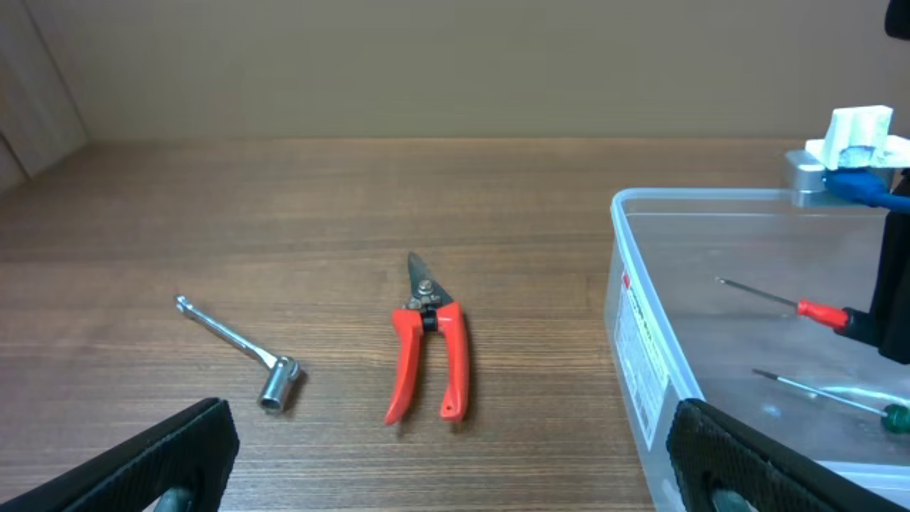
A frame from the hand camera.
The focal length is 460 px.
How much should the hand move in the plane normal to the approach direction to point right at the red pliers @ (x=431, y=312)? Left 19 mm, down 113 mm
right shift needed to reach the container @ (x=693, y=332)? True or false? True
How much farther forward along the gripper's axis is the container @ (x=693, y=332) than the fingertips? 200 mm
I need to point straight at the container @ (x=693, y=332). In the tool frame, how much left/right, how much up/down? Right 168 mm, down 119 mm
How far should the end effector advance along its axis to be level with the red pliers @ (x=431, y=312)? 216 mm
